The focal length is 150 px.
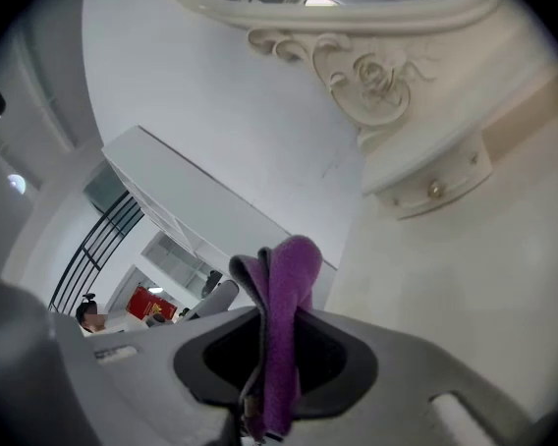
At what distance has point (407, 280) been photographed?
0.483 ft

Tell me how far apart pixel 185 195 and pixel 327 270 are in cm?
77.6

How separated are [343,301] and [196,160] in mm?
754

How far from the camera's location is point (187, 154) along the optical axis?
608 mm

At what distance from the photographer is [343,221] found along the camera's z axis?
19.10 inches

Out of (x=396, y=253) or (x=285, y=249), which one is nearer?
(x=285, y=249)

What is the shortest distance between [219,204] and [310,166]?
41.8 centimetres

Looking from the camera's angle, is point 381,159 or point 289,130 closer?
point 381,159

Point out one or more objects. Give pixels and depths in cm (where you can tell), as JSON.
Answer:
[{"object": "tabletop", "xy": [454, 285]}, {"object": "cloth", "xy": [284, 304], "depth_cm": 8.8}]

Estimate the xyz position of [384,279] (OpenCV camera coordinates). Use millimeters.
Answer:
(154, 81, 181)

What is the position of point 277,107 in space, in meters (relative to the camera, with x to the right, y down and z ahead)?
(-0.003, -0.280, 0.311)

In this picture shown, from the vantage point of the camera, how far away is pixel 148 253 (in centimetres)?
209.5

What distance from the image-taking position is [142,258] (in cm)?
189.4

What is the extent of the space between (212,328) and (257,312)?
0.03m

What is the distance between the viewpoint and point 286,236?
69.4 cm

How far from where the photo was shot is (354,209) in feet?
1.40

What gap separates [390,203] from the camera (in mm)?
203

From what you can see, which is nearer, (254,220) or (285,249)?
(285,249)
